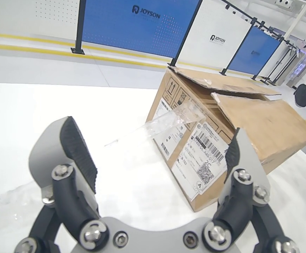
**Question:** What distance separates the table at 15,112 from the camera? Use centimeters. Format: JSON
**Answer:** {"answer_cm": 33.4}

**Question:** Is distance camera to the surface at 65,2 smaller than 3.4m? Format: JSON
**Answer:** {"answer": true}

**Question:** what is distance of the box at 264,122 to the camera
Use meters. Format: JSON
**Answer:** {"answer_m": 0.283}

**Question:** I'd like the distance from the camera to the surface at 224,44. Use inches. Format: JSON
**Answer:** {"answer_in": 116.2}

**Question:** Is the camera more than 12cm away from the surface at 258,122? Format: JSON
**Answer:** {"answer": true}

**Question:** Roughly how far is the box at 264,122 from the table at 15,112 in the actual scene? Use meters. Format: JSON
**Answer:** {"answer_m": 0.476}

